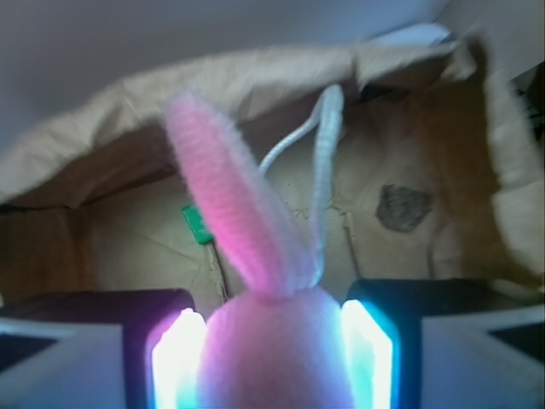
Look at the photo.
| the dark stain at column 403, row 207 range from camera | 192 millimetres |
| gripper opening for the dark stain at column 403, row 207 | 34 millimetres |
